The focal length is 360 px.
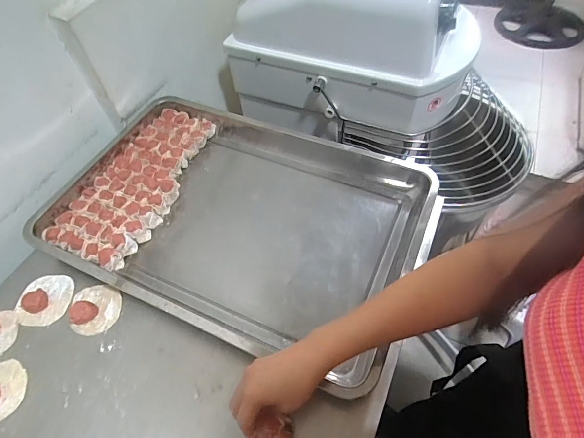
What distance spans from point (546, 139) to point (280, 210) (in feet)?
4.986

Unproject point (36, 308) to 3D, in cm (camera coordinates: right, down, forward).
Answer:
(-38.2, 13.4, 54.0)

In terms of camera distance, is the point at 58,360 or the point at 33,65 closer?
the point at 58,360

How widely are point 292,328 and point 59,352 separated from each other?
0.330m

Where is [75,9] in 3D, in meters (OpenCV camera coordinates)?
(-0.350, -0.338, 0.581)

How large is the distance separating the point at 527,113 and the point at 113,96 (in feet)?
5.765

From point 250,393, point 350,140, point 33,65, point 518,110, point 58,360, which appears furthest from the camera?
point 518,110

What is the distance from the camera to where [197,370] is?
484 millimetres

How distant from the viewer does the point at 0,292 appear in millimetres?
577

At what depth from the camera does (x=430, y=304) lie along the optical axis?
364mm

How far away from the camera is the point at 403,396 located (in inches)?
45.80

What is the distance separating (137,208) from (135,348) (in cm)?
23.1

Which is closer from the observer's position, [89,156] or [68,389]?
[68,389]

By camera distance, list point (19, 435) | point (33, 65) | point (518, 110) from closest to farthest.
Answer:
1. point (19, 435)
2. point (33, 65)
3. point (518, 110)

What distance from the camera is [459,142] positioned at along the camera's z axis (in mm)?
787

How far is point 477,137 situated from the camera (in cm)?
79.8

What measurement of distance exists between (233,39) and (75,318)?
64.9 cm

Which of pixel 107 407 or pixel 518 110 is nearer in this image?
pixel 107 407

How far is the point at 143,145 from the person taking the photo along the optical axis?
0.696 metres

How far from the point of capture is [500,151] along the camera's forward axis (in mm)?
822

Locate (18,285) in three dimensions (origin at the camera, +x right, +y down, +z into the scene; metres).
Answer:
(-0.443, 0.108, 0.584)

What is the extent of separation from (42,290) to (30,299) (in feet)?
0.073

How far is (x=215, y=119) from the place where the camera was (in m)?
0.734
